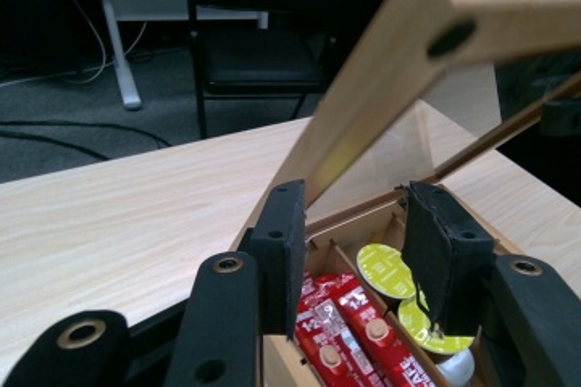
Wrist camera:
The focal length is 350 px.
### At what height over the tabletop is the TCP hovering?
21.1 cm

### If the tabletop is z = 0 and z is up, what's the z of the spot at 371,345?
6.7 cm

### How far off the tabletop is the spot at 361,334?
6.7 cm

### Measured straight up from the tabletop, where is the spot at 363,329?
6.9 cm

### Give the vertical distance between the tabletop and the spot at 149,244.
0.0 cm

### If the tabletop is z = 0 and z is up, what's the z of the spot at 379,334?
7.1 cm

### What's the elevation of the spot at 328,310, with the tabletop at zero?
6.8 cm

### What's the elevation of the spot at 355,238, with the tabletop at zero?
6.5 cm

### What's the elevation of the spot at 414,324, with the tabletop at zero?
7.1 cm

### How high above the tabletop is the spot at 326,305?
6.9 cm

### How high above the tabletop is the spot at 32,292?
0.0 cm

